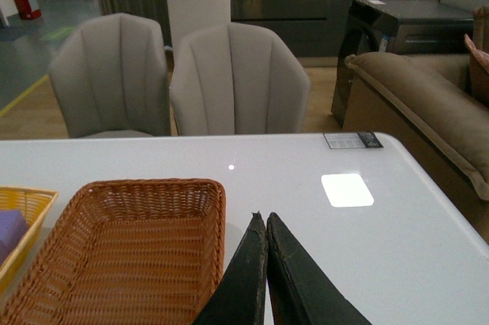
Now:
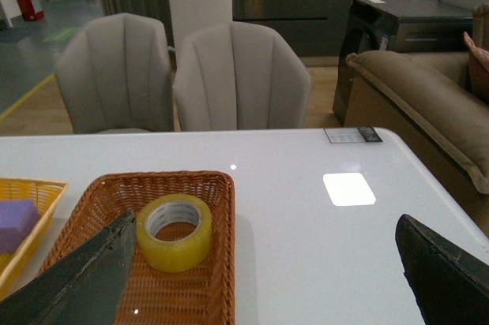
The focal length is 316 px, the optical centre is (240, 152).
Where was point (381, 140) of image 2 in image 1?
[381, 146]
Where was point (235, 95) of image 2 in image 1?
[232, 97]
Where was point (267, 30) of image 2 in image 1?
[265, 31]
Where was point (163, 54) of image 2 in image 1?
[159, 55]
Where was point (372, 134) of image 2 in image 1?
[372, 139]
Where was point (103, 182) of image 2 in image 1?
[90, 190]
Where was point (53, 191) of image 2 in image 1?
[42, 200]
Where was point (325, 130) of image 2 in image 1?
[324, 135]
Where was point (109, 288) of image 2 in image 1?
on the gripper
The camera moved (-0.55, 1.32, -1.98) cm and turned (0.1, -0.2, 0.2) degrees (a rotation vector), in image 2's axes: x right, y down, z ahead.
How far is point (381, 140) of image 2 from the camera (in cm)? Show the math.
In image 1: (381, 146)
Lens distortion: small
With the camera's turn undone = (381, 146) rotated by (-0.1, 0.2, -0.2) degrees = (382, 146)
Shift in y = 146 − 140 = 6 px, too small to triangulate
Estimated depth ≈ 80.5 cm
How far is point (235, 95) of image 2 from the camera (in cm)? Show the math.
In image 1: (232, 97)
Lens distortion: small
With the camera's turn undone = (232, 97) rotated by (-0.1, 0.2, -0.2) degrees = (233, 98)
Shift in y = 98 − 95 = 3 px, too small to triangulate
Estimated depth ≈ 103.9 cm
